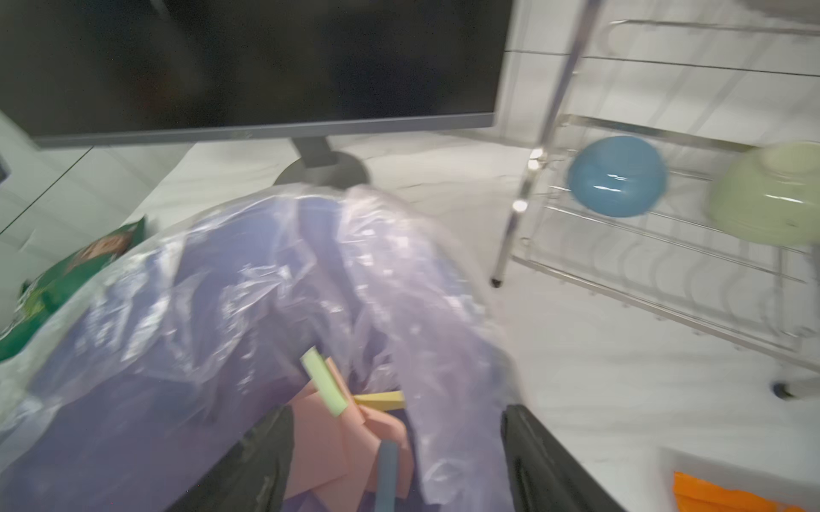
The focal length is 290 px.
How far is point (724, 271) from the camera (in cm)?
38.1
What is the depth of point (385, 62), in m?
0.26
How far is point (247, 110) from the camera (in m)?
0.33
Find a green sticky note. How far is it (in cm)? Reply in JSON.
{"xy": [323, 381], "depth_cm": 30.7}
